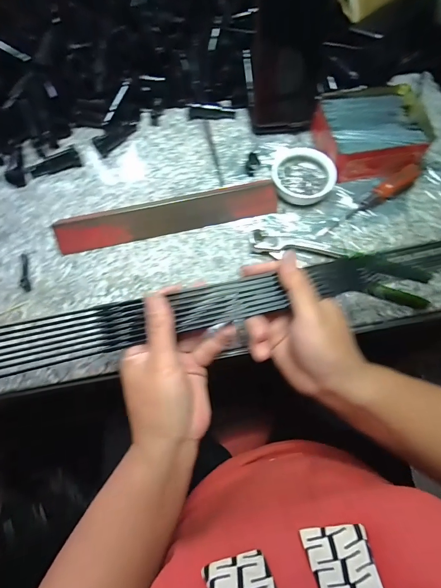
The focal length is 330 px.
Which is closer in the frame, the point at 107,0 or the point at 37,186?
the point at 37,186

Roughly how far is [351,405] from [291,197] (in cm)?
24.3

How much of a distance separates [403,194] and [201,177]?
0.844 ft

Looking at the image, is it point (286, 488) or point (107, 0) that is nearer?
point (286, 488)

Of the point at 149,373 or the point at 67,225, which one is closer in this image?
the point at 149,373

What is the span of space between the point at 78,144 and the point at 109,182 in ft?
0.27

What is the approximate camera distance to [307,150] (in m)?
0.41

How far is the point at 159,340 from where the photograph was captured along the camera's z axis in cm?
25.3

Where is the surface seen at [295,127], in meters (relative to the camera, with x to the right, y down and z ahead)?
(0.101, -0.227, 0.452)

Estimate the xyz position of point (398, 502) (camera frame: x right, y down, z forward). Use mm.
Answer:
(122, 143, 227)

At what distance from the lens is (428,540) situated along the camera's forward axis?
197 millimetres

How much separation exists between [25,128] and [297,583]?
0.55 meters

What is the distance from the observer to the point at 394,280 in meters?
0.38

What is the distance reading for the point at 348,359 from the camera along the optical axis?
0.874 ft

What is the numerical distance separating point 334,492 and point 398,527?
68 mm

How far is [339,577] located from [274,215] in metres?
0.34

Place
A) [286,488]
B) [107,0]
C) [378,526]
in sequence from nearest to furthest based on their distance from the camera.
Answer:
[378,526], [286,488], [107,0]

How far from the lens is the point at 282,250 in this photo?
0.38m

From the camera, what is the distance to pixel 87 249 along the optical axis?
397mm

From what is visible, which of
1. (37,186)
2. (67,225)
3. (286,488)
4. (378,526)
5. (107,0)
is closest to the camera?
(378,526)

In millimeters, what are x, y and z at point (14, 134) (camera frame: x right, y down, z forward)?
(-275, -214, 444)

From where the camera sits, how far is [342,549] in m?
0.21

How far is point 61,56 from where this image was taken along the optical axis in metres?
0.42
